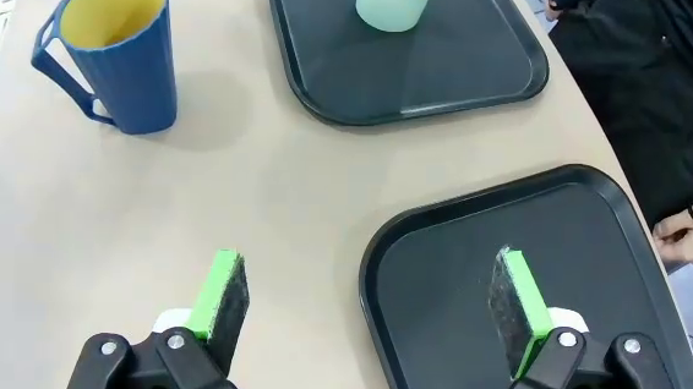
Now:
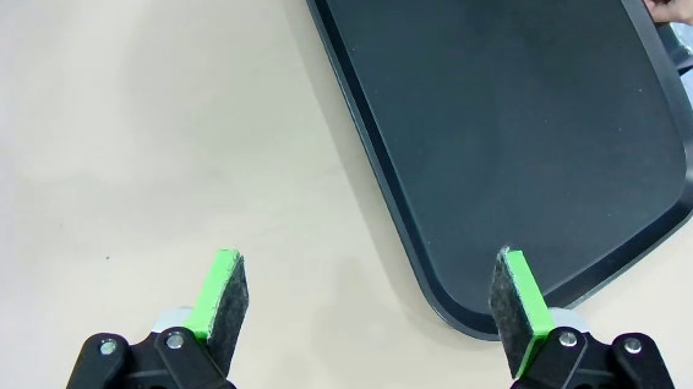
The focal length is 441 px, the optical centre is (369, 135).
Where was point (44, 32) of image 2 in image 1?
hidden
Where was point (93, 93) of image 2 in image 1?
out of view
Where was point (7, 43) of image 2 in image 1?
[71, 353]
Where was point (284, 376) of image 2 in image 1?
out of view
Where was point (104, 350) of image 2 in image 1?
on the gripper
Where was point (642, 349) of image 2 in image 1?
on the gripper
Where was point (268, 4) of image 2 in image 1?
[346, 371]
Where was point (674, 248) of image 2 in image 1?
out of view
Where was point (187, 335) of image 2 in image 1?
on the gripper
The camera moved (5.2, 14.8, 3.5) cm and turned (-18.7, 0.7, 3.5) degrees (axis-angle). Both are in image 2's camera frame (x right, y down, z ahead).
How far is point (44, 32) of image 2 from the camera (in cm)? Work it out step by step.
Match in image 1: hidden, so can't triangulate
Depth by eye ≈ 23.7 cm
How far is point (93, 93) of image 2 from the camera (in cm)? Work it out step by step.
Match in image 1: out of view, so can't triangulate
Depth by eye ≈ 23.7 cm
